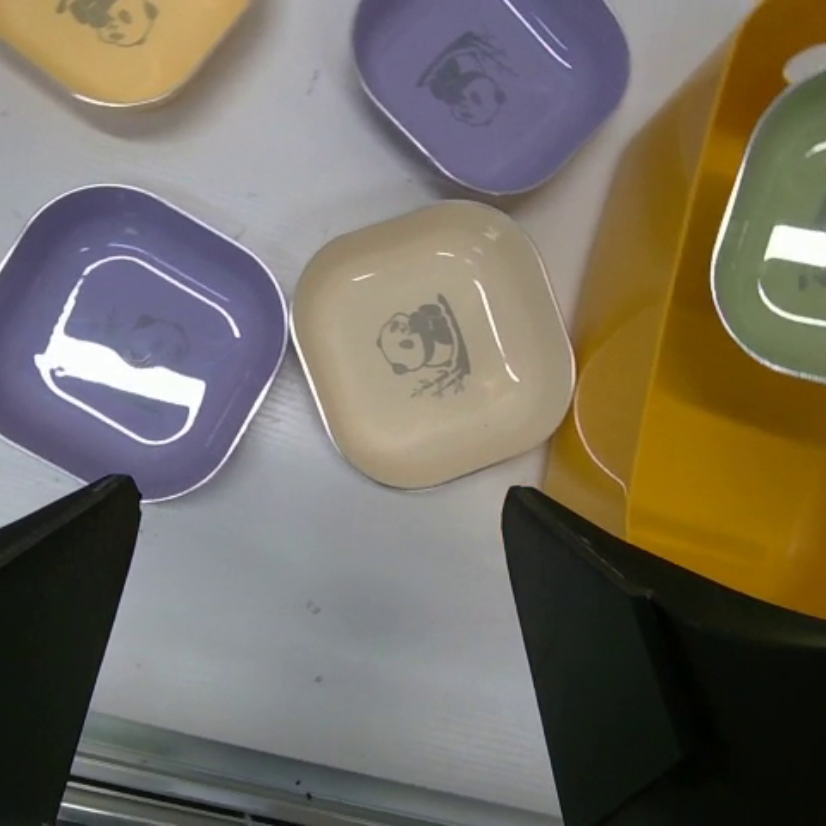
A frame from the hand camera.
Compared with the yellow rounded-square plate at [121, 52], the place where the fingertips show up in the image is lower.
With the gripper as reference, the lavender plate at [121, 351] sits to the left.
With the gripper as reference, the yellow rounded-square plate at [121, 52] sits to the left.
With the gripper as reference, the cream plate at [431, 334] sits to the right.
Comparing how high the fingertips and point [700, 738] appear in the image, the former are higher.
